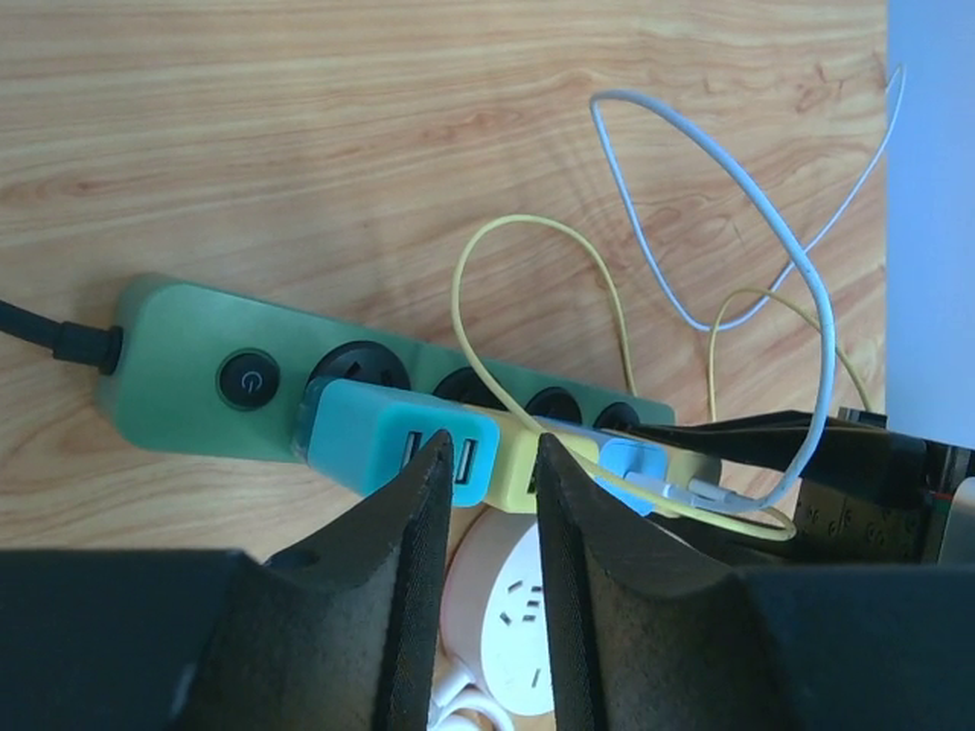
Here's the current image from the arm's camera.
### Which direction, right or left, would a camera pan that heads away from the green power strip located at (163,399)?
right

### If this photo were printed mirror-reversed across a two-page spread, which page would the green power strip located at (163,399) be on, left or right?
right

